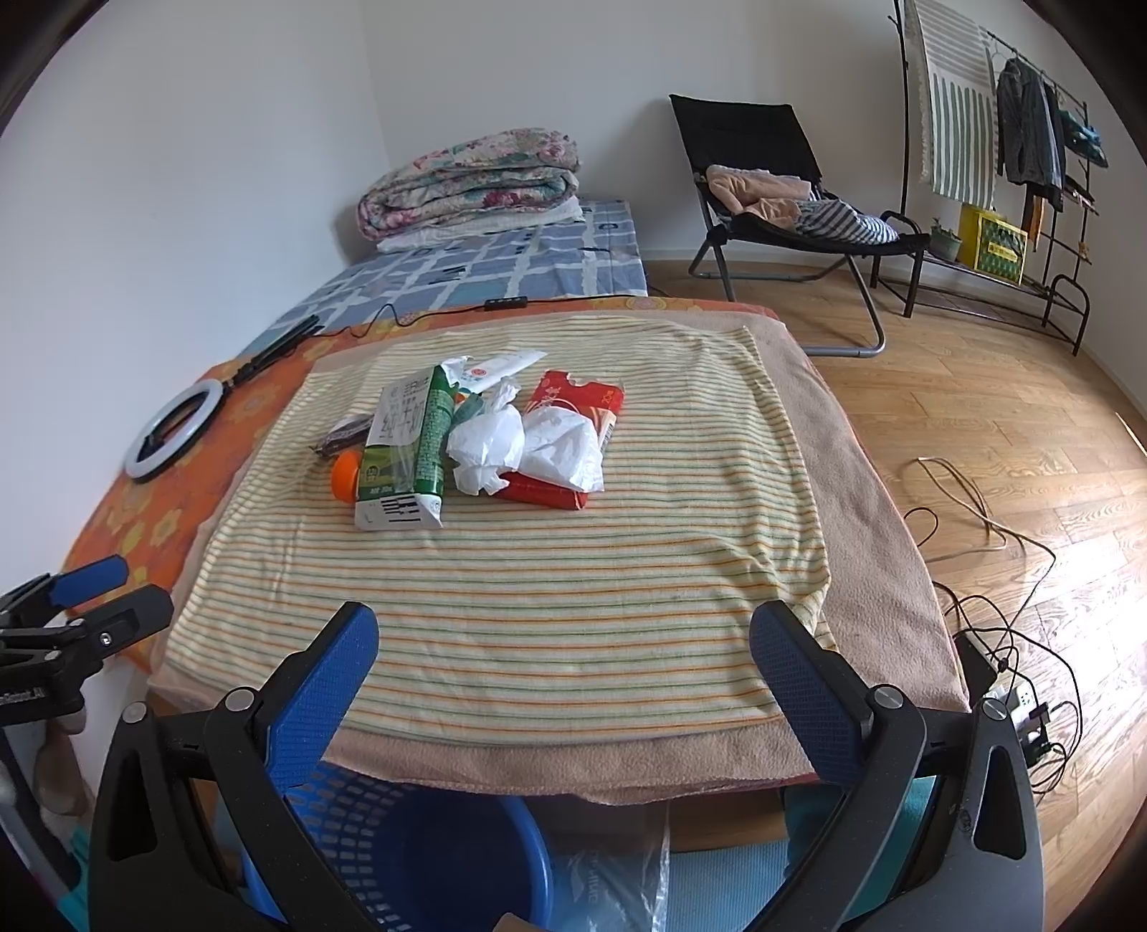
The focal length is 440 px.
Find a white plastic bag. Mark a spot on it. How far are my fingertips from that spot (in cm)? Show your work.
Where the fingertips would meet: at (567, 597), depth ~ 12.9 cm
White plastic bag: at (487, 444), depth ~ 30.0 cm
Ahead = object depth - fingertip depth = 30.0 - 12.9 = 17.1 cm
Right of the fingertips ~ -5.4 cm
Down from the fingertips ~ -5.8 cm
Distance = sqrt(ahead**2 + right**2 + down**2) = sqrt(17.1**2 + (-5.4)**2 + (-5.8)**2) = 18.8 cm
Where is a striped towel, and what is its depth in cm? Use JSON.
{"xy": [527, 622], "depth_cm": 26.4}
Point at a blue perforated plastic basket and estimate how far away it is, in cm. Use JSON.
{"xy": [400, 833], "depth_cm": 34.7}
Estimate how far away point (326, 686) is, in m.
0.077
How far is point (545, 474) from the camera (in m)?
0.307
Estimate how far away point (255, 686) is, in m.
0.232
